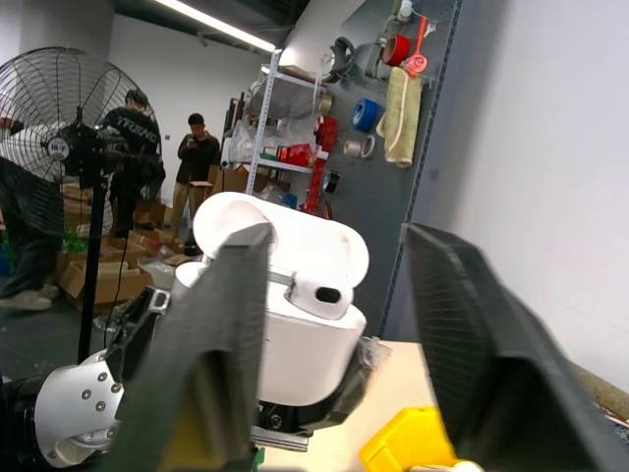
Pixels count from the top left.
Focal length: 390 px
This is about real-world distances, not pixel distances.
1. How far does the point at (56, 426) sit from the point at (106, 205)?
90.4 cm
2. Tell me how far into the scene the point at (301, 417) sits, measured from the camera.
16.3 cm
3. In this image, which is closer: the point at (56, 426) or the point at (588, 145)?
the point at (56, 426)
